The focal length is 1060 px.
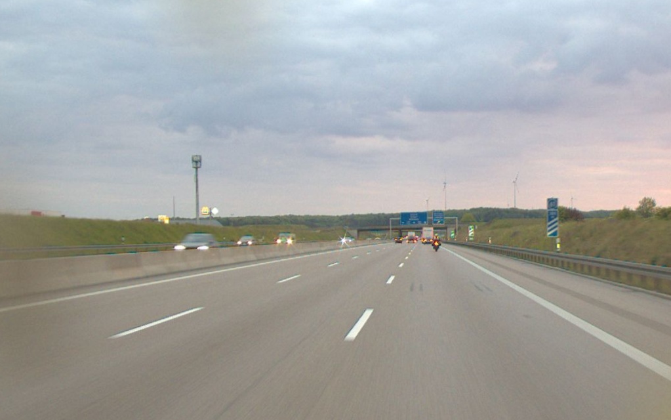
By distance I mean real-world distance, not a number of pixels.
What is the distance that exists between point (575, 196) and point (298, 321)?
4537 cm

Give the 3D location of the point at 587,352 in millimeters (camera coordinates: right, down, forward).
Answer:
(3216, 1735, 13284)

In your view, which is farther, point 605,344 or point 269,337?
point 269,337

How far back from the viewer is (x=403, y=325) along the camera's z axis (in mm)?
17519

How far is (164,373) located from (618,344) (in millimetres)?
6296

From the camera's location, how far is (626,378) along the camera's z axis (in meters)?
11.0

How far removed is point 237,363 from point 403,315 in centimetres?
719

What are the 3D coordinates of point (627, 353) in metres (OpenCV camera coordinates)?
(3.72, 1.75, 13.24)

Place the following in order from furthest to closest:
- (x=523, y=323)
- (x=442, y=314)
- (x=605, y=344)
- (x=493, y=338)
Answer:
(x=442, y=314) > (x=523, y=323) > (x=493, y=338) > (x=605, y=344)

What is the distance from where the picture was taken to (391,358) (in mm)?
12876

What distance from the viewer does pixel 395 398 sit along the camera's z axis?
972 cm

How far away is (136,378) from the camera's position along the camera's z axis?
11.3 metres

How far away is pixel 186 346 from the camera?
14449mm

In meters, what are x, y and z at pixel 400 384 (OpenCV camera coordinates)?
(0.66, 1.67, 10.65)

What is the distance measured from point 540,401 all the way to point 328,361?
3.63 metres

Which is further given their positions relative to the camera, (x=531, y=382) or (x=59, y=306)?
(x=59, y=306)

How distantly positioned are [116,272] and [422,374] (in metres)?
23.3

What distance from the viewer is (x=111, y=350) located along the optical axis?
13993 millimetres

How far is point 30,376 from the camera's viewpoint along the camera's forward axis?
11475mm

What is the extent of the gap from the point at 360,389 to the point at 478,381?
1.34 m

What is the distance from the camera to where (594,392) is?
9967mm

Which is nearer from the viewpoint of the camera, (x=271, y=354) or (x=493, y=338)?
(x=271, y=354)

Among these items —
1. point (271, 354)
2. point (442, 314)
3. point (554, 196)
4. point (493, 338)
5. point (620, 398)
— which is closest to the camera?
point (620, 398)
